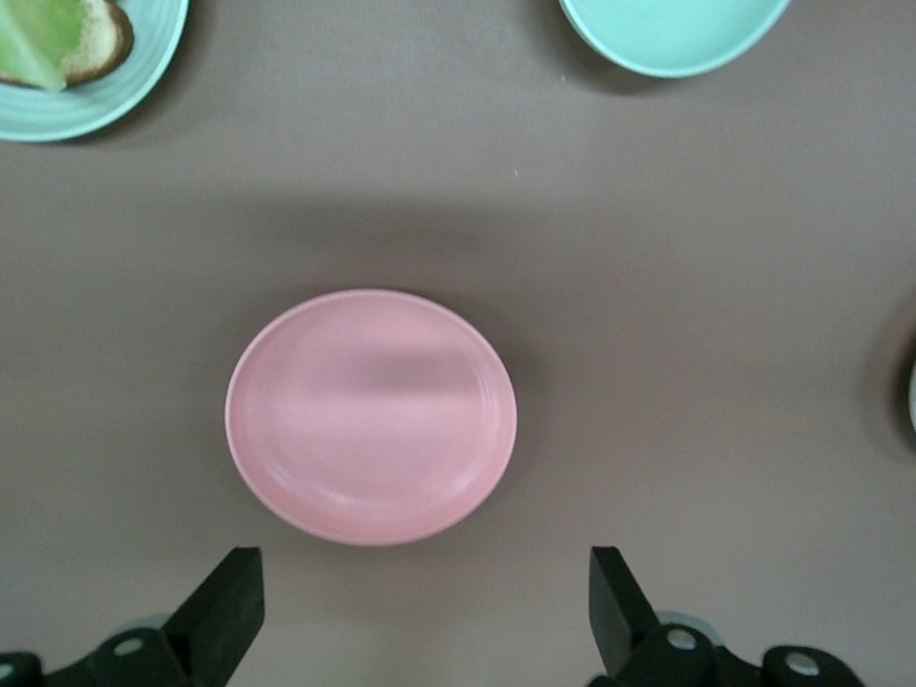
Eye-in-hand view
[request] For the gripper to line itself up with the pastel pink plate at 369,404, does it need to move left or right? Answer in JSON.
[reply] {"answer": "left"}
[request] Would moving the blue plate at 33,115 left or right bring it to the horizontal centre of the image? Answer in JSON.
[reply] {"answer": "right"}
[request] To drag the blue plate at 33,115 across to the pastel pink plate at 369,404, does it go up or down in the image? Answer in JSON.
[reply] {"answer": "down"}
